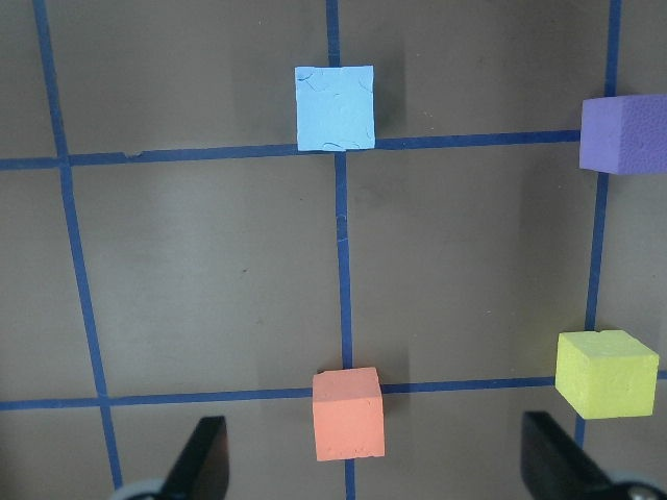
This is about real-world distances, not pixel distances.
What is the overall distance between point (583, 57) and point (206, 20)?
319 millimetres

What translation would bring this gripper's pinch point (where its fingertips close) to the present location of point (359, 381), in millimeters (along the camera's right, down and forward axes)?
(10, 65, 291)

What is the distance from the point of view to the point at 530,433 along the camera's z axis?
0.14 m

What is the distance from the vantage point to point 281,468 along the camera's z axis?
0.50m

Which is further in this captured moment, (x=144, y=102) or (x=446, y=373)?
(x=446, y=373)

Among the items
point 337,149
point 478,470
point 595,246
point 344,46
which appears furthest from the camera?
point 478,470

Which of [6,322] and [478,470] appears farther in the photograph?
[478,470]

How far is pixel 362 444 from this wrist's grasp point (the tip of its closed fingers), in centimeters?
29.4

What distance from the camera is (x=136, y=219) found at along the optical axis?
440 mm

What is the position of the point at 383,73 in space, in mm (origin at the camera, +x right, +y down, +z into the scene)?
(40, -151, 413)

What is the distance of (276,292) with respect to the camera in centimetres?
45.8

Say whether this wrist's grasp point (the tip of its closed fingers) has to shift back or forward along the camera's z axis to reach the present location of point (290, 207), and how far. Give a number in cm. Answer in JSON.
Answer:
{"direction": "forward", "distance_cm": 27.9}

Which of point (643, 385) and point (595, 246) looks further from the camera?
point (595, 246)

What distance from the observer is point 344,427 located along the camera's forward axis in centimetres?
42.7

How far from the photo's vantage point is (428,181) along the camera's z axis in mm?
435

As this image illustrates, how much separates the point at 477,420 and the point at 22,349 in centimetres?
45.6

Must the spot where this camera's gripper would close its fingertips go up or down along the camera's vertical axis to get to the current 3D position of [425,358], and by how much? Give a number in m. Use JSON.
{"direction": "down", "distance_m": 0.049}

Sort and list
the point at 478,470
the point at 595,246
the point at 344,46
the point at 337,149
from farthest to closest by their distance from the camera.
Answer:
the point at 478,470 → the point at 595,246 → the point at 344,46 → the point at 337,149

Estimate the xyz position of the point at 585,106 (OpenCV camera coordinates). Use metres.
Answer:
(0.215, -0.124, 0.418)

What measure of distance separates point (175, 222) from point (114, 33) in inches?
6.49

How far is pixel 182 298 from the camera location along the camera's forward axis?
1.505 feet

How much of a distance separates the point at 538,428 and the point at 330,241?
1.064 ft

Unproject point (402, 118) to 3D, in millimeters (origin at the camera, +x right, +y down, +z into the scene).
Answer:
(58, -115, 422)

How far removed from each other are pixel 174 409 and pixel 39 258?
19.4 cm

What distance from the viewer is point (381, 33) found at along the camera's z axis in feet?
1.33

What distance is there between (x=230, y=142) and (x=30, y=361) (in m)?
0.29

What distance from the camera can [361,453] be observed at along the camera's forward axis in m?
0.43
